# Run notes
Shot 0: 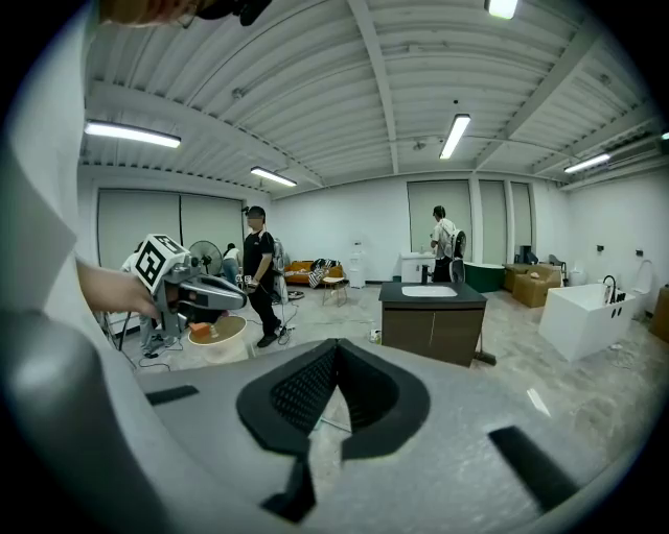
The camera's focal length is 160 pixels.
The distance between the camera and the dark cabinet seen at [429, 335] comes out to 1.06 m.
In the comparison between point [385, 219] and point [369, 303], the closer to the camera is point [369, 303].
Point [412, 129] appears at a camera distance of 1.90 m.
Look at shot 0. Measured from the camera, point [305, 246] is 4.70 m away.
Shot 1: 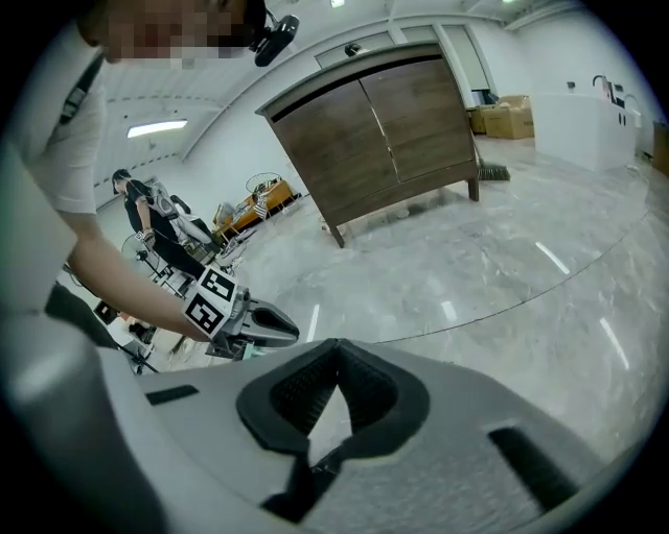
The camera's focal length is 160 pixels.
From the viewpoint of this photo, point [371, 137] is 0.53 m away.
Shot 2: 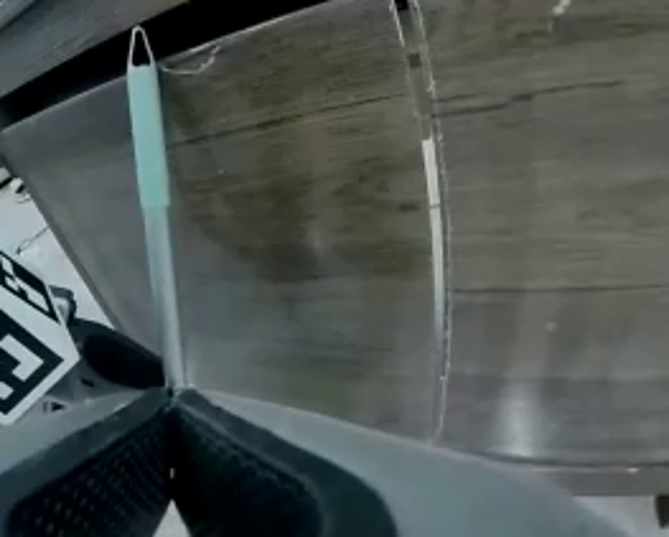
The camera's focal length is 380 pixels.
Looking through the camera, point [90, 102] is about 0.24 m away.
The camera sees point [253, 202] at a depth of 0.28 m.
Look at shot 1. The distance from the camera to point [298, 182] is 3.03 m.
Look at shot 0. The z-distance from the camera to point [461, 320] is 0.95 m.
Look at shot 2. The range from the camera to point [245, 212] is 0.29 m.
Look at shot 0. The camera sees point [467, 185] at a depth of 2.99 m.
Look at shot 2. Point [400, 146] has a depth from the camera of 0.24 m.
